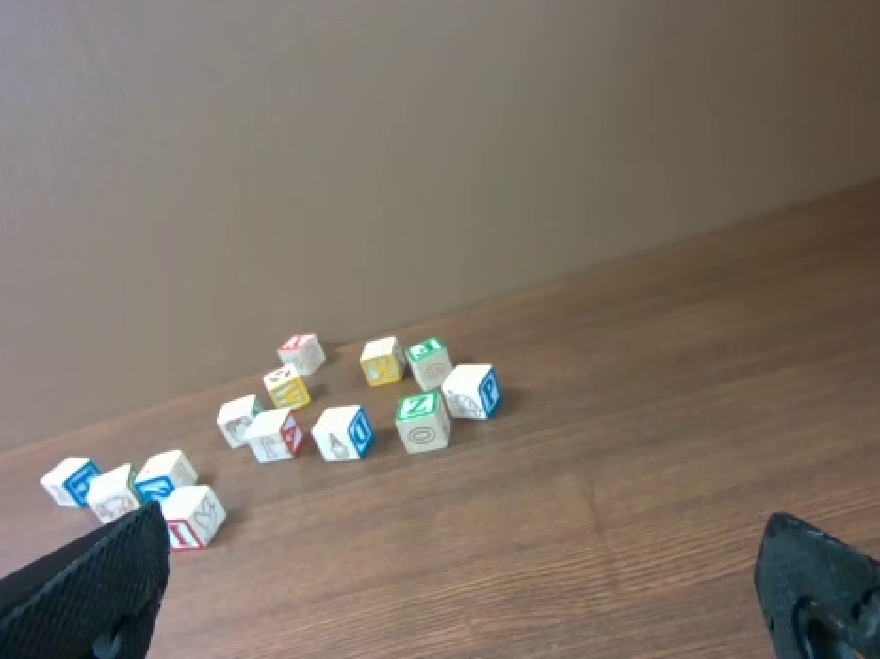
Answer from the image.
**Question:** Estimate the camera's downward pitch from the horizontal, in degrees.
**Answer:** 25

